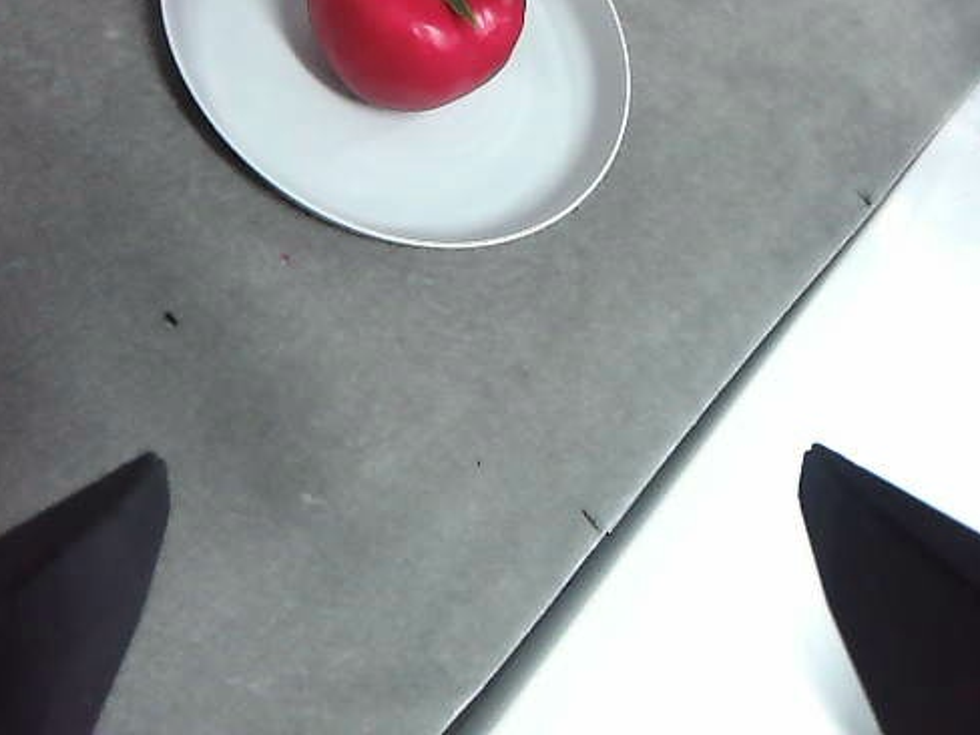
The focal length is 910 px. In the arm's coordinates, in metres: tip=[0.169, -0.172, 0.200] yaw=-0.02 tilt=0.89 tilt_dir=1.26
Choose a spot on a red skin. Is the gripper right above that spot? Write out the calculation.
Red skin: pixel (402, 51)
Going straight down, the gripper lands at: (292, 616)
Offset right in the picture ≈ 0.013 m
Offset up in the picture ≈ 0.171 m
Picture right, in the arm's axes = (cos(yaw), sin(yaw)) = (cos(-0.02), sin(-0.02)) = (1.000, -0.020)
Picture up, in the arm's axes = (-sin(yaw), cos(yaw)) = (0.020, 1.000)
Move = offset right × picture right + offset up × picture up = 0.013 × (1.000, -0.020) + 0.171 × (0.020, 1.000) = (0.016, 0.171) m
New position = tip + move = (0.169, -0.172) + (0.016, 0.171) = (0.185, -0.001) m
Length of the move = √(0.016² + 0.171²) = 0.172 m
Lined up (within 0.02 m)? 0.172 ≥ 0.02, so no
